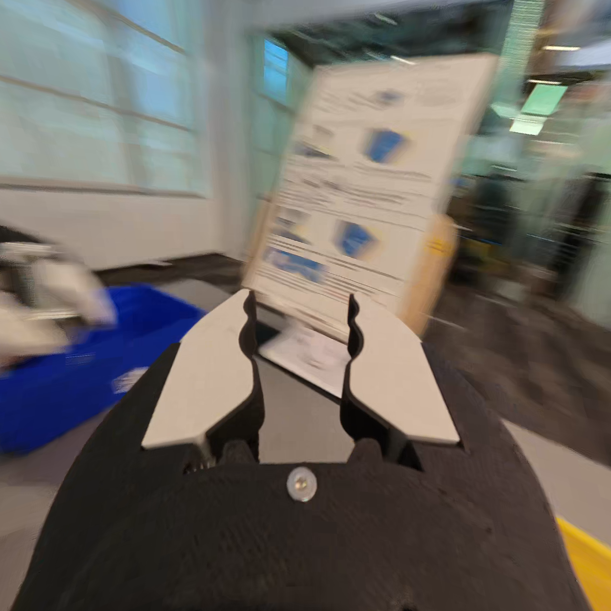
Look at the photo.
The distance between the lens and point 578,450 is 1.34 meters.
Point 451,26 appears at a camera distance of 2.87 meters.
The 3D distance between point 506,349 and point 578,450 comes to 1.02 meters.
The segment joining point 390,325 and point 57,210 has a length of 3.03 meters.
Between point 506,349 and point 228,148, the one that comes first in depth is point 506,349.
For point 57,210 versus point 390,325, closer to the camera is point 390,325.
